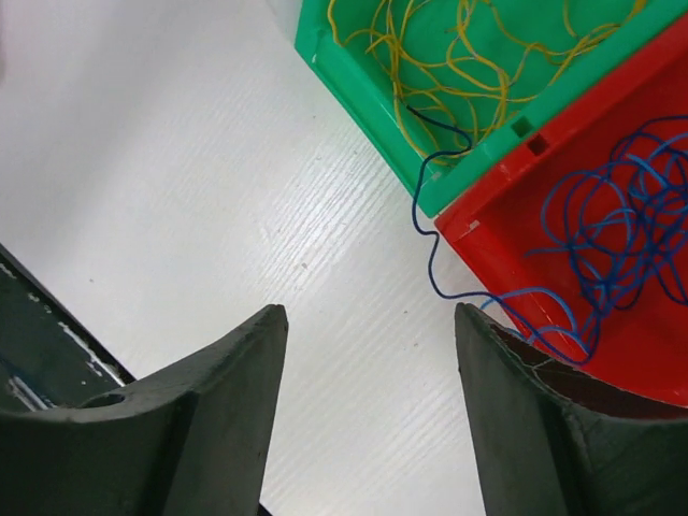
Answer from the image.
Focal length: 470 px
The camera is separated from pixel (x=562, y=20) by 23.6 cm.
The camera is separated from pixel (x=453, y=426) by 27.8 cm.
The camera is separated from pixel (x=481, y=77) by 25.1 cm.
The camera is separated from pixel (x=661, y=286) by 22.5 cm.
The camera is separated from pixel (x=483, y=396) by 10.8 cm.
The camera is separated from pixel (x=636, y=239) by 22.9 cm.
